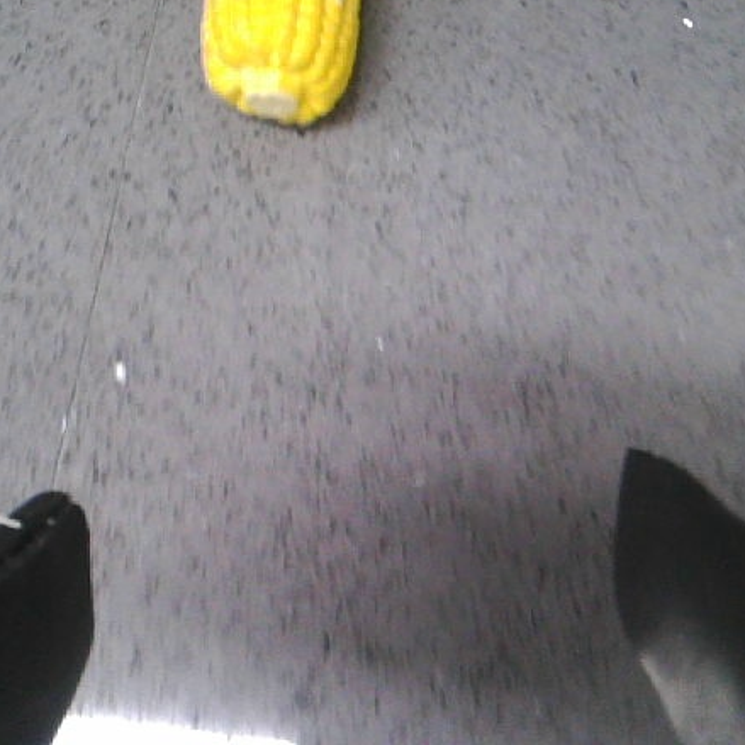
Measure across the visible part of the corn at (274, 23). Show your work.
Actual span ≈ 5.0 cm
Edges: (204, 17), (356, 30)
Apparent span = √((356 - 204)² + (30 - 17)²) = 153 px
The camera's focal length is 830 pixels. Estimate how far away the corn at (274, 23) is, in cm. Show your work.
Distance = focal length × actual span / apparent span = 830 × 5.0 / 153 = 27.1 cm
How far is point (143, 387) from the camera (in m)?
0.27
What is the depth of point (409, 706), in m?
0.24
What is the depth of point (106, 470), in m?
0.26
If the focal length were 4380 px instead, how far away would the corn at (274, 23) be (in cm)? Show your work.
Distance = focal length × actual span / apparent span = 4380 × 5.0 / 153 = 143.1 cm
